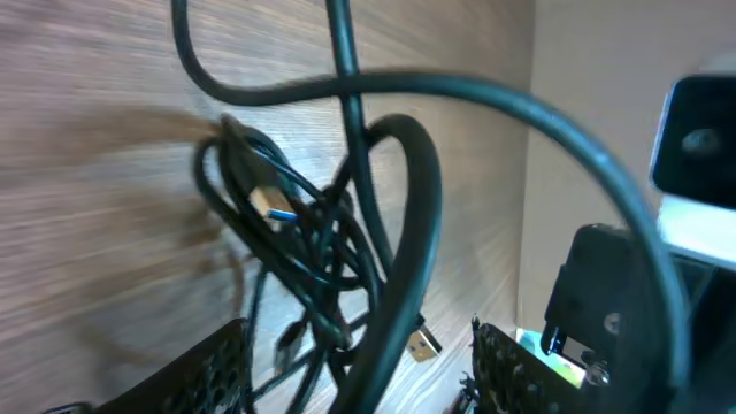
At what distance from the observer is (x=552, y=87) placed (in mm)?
777

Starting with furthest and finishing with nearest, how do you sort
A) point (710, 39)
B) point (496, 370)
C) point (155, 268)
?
point (710, 39) → point (155, 268) → point (496, 370)

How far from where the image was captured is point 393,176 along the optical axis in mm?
347

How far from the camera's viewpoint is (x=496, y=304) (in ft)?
2.378

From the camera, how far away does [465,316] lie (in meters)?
0.570

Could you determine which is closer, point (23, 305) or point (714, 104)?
point (714, 104)

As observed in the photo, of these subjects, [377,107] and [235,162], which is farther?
[377,107]

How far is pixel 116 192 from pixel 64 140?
0.026 m

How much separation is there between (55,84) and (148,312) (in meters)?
0.101

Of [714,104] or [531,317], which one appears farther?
[531,317]

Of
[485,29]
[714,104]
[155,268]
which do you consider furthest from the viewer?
[485,29]

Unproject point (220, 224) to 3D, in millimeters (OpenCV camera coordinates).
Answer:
(-79, 9, 198)

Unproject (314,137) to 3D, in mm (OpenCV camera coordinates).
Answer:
(-37, -48, 253)

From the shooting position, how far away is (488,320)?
0.686 metres

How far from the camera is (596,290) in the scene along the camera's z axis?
14.1 cm

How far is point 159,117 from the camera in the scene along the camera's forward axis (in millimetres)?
167

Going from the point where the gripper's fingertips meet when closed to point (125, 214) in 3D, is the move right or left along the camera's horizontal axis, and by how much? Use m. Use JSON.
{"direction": "left", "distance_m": 0.103}

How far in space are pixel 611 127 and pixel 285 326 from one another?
750 mm

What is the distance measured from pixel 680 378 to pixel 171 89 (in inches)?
8.02

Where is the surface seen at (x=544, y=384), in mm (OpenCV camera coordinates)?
(30, 30, 63)

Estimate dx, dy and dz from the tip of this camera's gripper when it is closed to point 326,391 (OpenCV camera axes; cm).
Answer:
(-3.2, 10.8, 19.2)

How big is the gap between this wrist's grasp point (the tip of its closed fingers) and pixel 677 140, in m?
0.118

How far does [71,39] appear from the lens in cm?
13.8

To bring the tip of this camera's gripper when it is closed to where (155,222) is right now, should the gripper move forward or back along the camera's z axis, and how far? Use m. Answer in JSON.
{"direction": "forward", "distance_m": 0.074}

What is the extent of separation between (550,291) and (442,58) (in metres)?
0.660

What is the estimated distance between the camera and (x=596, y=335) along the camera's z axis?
0.467 feet

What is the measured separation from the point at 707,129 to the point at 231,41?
20.3 cm
